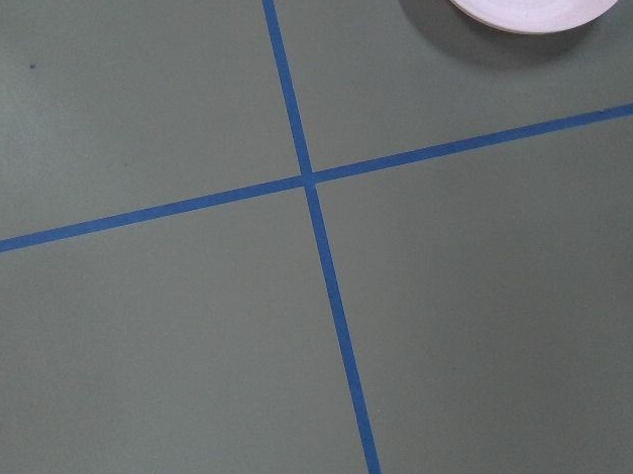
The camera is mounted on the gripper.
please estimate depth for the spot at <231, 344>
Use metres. The depth is 0.389 metres.
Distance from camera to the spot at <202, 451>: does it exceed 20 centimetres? yes
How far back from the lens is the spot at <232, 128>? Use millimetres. About 409 millimetres from the camera.
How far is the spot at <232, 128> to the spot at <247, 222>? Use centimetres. It's about 8.4 centimetres.
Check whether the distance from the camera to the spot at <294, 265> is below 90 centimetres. yes
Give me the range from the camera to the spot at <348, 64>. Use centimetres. Around 41.8 centimetres.
